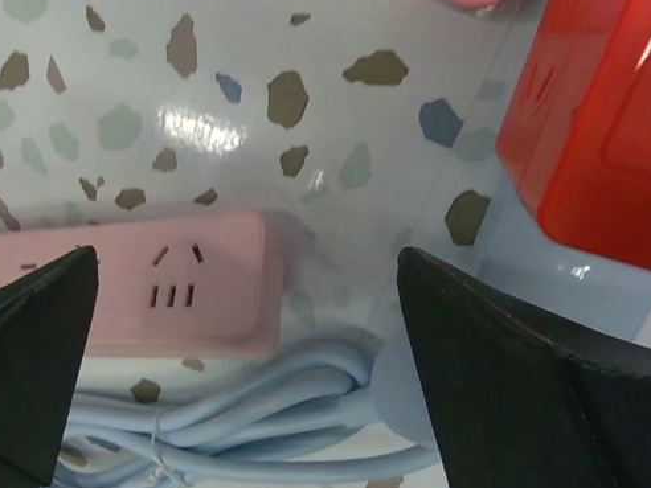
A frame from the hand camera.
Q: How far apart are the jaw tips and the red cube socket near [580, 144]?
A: 9.2 centimeters.
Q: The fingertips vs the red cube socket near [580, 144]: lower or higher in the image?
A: Lower.
